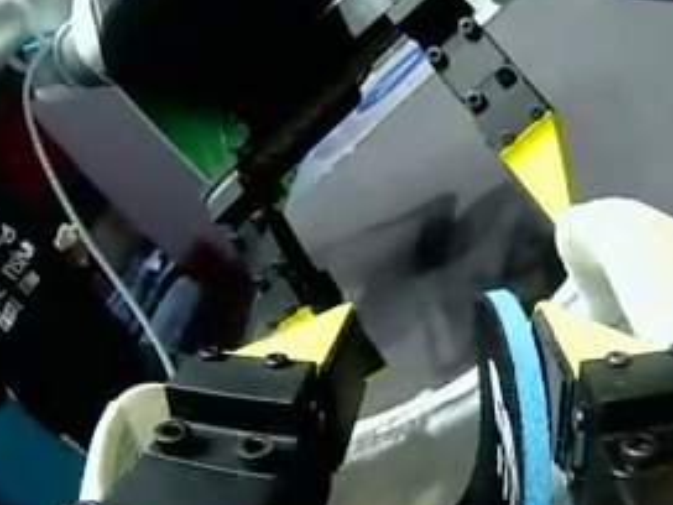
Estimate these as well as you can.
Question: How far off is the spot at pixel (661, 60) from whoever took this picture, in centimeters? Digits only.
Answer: 31.5

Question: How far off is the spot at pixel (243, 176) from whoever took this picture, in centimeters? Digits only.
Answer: 21.0

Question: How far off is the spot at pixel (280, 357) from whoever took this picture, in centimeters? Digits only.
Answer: 10.0

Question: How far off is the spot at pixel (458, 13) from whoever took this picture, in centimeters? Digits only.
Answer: 15.3

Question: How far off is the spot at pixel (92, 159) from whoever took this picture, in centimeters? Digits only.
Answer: 474.8

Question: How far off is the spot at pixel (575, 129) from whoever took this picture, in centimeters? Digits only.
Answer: 36.8

